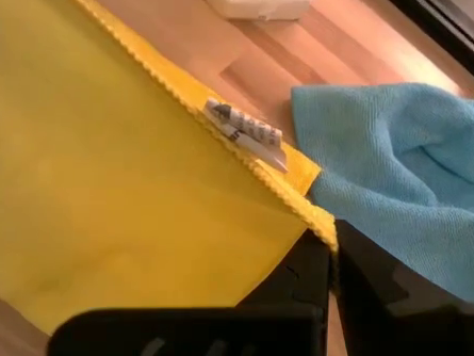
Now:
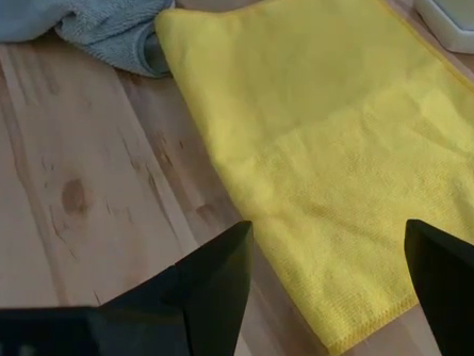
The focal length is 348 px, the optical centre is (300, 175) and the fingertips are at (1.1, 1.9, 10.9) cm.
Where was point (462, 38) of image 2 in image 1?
[234, 5]
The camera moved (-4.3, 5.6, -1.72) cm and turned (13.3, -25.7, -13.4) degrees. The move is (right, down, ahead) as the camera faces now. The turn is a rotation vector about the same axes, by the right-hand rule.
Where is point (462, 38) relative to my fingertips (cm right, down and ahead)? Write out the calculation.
Match in image 1: (234, 5)
Lens distortion: small
Corrected for the turn = (234, 5) rotated by (-13.3, 25.7, 13.4) degrees = (422, 100)
Shift in y = 100 - 38 = 62 px
Pixels from centre = 100 - 175 = -75 px
Depth = (focal length * move down - pixels from centre * move ahead) / shift = (348 * 5.6 - (-75) * (-1.72)) / 62 = (1948.8 - 129) / 62 = 1819.8 / 62 = 29.4 cm
Right of the camera ≈ 13.9 cm
Down from the camera ≈ -11.7 cm
From the fingertips = (right, down, depth) - fingertips = (13.9, -11.7, 29.4) - (1.1, 1.9, 10.9) = (12.8, -13.6, 18.5) cm
If I closed now, would that point be between the fingertips? no
